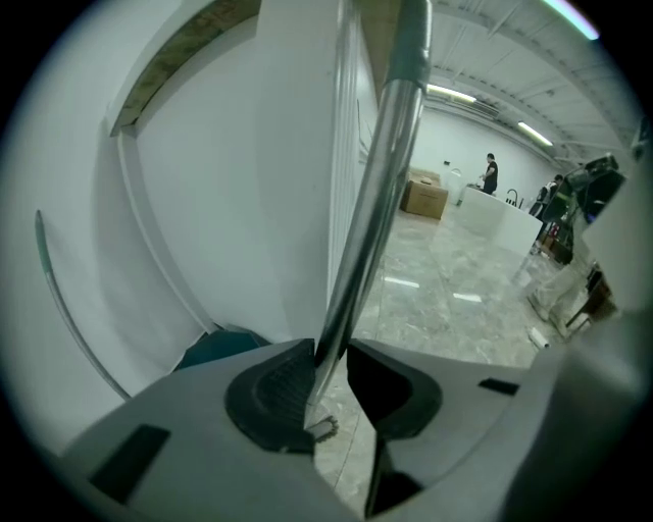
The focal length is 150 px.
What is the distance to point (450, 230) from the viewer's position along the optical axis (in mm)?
1734

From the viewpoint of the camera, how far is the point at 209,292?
0.28 metres

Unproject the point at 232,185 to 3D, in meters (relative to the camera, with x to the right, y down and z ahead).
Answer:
(-0.082, -0.064, 0.108)

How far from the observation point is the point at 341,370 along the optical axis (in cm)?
49.8

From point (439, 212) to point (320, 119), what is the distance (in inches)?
104.36

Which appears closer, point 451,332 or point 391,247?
point 451,332

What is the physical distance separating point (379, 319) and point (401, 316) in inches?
4.81

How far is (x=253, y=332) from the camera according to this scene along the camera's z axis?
317 millimetres

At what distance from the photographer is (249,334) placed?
0.31 metres

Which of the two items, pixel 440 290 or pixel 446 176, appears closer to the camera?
pixel 440 290

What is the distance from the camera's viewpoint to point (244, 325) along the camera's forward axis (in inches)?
12.58

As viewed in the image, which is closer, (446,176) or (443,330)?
(443,330)

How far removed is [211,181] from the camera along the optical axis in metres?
0.12

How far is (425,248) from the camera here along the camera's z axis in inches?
50.52

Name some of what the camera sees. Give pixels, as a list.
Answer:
- upright broom handle (380, 184)

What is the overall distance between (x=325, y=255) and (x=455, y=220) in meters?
3.05

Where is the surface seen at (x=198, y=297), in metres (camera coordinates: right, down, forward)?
(-0.369, 0.099, 0.347)

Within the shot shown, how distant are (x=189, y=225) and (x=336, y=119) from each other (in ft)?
0.78
